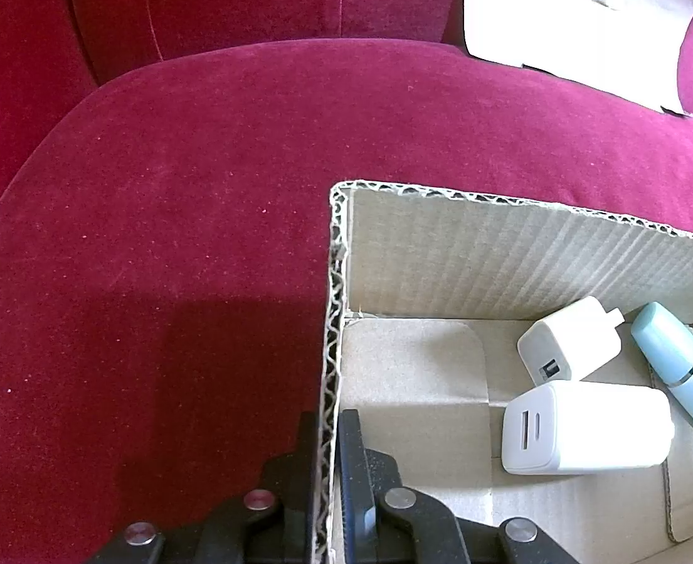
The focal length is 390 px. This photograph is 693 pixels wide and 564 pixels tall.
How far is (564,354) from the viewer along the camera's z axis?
16.5 centimetres

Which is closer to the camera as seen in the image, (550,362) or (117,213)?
(550,362)

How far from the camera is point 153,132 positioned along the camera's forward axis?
0.992ft

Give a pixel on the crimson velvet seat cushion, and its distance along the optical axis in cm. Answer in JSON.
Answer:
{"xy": [145, 267], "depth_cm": 22.2}

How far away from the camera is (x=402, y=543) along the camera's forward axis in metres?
0.072

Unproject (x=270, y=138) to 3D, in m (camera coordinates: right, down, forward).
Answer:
(-0.057, -0.110, 0.281)

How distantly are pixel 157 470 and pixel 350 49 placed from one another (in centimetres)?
41.0

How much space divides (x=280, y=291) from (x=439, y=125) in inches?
7.29

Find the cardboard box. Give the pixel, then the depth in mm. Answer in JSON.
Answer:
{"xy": [552, 260], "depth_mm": 174}

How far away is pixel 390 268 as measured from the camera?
7.14 inches

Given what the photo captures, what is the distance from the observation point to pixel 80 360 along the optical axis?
0.189 meters

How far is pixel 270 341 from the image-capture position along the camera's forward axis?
0.194 metres

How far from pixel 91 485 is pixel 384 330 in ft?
0.581

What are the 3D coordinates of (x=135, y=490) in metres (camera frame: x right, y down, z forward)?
(-0.104, 0.098, 0.151)

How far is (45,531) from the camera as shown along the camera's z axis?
5.21 inches

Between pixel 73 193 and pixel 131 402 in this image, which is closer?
pixel 131 402

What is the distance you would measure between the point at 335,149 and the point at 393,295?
13.0cm

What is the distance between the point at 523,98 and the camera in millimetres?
322
